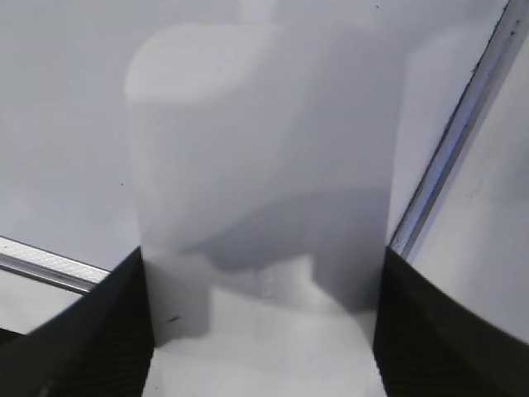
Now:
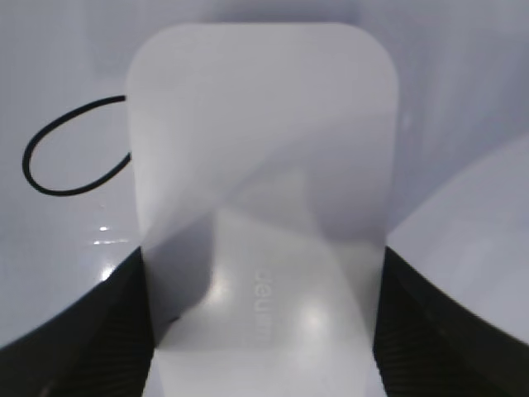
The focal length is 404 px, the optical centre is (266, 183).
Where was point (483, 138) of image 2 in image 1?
out of view
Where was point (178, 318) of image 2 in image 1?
moved
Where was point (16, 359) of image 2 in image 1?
on the gripper
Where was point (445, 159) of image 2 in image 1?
out of view
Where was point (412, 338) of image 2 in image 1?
on the gripper
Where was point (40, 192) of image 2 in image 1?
out of view
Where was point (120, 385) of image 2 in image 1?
on the gripper
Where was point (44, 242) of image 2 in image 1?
out of view
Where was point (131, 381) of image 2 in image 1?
on the gripper
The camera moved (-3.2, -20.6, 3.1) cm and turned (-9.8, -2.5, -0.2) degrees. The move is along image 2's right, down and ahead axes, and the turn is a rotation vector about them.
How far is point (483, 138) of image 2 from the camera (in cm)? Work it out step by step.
In image 1: out of view, so can't triangulate
Depth ~ 14.8 cm
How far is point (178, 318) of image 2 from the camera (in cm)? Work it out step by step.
In image 1: it moved, so can't triangulate
Depth ~ 10.8 cm
